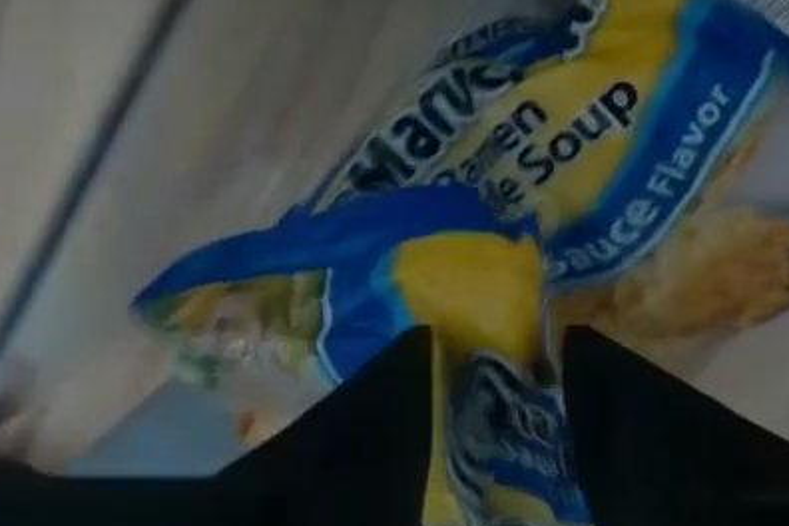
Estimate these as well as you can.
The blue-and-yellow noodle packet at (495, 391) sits 0.007 m from the gripper's fingertips.
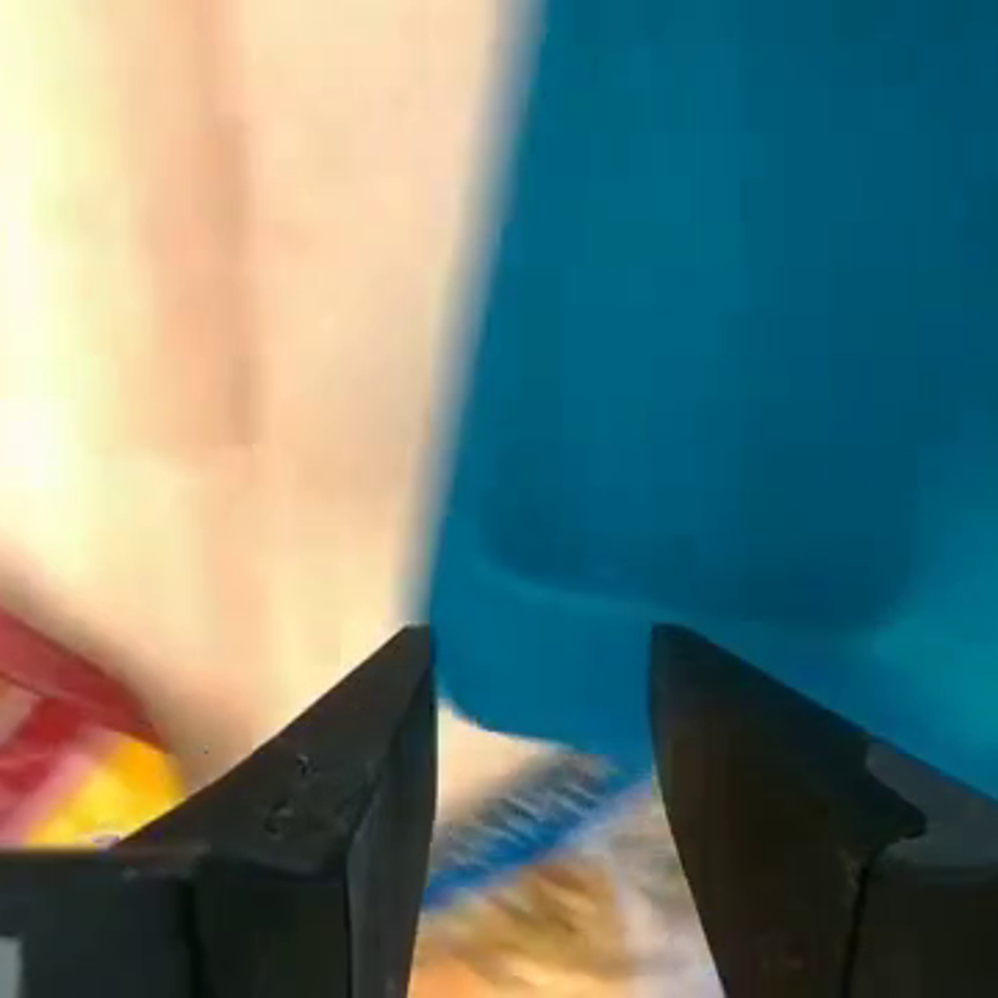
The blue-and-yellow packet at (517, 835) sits 0.127 m from the gripper's fingertips.
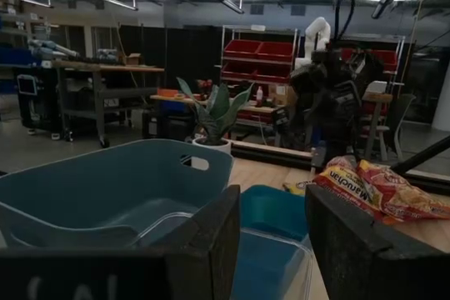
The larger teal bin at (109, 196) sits 0.397 m from the gripper's fingertips.
